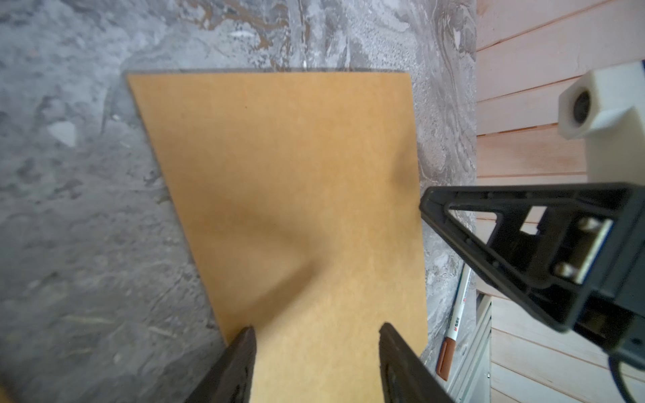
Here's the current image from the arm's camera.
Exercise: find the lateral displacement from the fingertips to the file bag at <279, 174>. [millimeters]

17 millimeters to the left

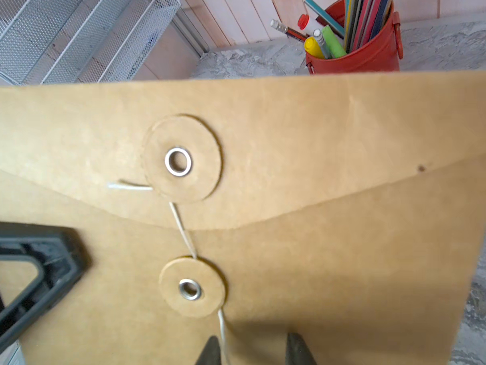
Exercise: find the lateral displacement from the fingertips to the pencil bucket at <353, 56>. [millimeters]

98 millimeters to the right

